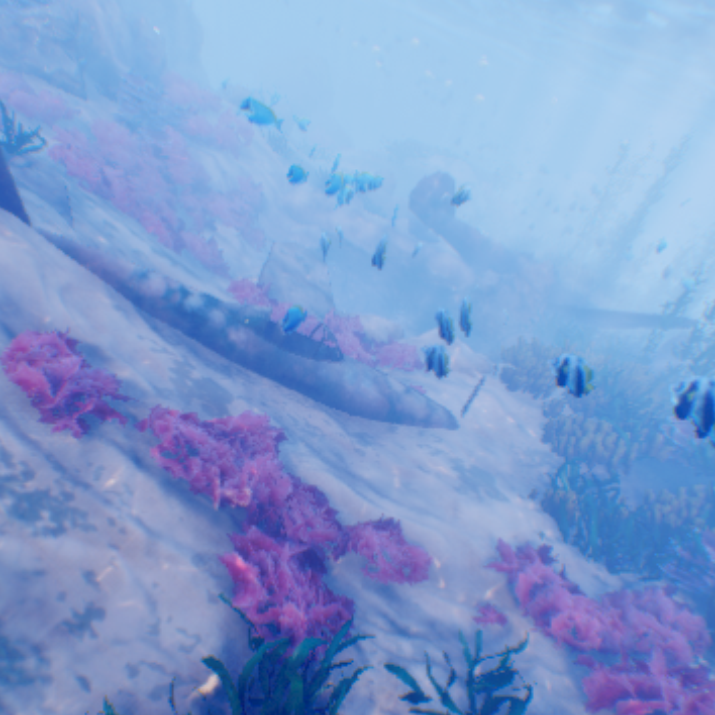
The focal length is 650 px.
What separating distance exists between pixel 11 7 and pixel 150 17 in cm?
1658

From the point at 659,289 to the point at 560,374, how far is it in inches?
1330

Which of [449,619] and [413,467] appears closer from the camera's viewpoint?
[449,619]

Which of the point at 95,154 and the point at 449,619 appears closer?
the point at 449,619

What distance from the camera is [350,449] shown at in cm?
1097

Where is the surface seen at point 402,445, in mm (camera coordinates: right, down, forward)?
(800, 1674, 11889)

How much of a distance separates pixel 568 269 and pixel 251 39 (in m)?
45.1

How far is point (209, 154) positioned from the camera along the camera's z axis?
23.1m

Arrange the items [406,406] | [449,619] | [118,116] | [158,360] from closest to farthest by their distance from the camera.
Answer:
[449,619] < [158,360] < [406,406] < [118,116]

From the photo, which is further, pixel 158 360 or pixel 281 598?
pixel 158 360

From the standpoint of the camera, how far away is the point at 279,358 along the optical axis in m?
11.4

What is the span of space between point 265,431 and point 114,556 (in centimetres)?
293

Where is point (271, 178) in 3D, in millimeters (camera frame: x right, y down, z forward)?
(-3602, -7127, 26939)

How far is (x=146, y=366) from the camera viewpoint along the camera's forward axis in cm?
911

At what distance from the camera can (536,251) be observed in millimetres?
41153

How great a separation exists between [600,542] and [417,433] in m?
3.75

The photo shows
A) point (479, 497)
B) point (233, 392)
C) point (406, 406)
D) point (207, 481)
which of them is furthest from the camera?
point (406, 406)

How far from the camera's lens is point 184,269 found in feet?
44.7

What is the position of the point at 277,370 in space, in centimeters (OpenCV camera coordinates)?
(-145, 29, 1142)

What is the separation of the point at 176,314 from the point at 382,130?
185 ft

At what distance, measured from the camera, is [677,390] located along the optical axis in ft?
26.0

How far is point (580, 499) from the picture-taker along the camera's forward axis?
11760 millimetres

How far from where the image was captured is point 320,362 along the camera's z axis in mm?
11807
